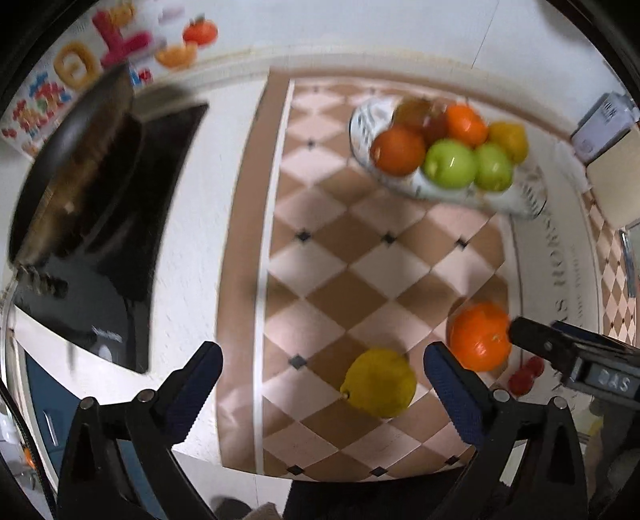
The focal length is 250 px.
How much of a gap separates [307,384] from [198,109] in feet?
1.371

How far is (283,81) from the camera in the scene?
0.298 meters

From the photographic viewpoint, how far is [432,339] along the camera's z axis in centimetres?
21.1

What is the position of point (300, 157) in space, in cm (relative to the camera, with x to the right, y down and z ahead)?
(-2.4, -13.0, 26.0)

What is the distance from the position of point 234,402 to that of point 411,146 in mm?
295

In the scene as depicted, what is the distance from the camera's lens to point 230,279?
232mm

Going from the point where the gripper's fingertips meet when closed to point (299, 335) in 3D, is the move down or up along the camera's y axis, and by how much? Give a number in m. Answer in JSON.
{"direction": "down", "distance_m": 0.023}

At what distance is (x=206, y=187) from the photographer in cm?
25.9

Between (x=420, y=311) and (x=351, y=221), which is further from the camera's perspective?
(x=351, y=221)

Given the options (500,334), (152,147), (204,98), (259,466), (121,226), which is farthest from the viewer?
(204,98)

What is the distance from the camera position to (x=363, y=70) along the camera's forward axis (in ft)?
0.971

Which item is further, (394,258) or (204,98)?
(204,98)

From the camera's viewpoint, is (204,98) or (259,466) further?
(204,98)

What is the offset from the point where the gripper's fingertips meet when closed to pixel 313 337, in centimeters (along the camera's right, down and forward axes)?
(-0.7, 2.5, 8.7)

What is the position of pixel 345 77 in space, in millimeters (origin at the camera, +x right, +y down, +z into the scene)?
(37, -305, 295)

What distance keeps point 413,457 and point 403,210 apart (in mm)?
259

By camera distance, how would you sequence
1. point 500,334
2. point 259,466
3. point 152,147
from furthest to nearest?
point 152,147, point 259,466, point 500,334

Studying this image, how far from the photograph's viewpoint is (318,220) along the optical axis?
242 millimetres

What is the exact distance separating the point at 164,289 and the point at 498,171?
0.387 meters

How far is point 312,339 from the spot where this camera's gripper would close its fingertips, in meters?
0.091

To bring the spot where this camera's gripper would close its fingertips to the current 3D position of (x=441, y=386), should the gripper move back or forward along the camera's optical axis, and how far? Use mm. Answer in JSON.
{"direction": "back", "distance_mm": 45}

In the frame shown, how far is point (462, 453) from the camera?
7.02 inches

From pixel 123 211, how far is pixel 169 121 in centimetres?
17.5

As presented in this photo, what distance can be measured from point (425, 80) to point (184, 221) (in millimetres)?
428

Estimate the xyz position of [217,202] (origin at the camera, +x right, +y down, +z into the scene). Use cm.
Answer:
(-11.8, -7.8, 25.3)

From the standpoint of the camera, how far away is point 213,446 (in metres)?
0.194

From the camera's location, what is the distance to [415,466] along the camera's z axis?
7.09 inches
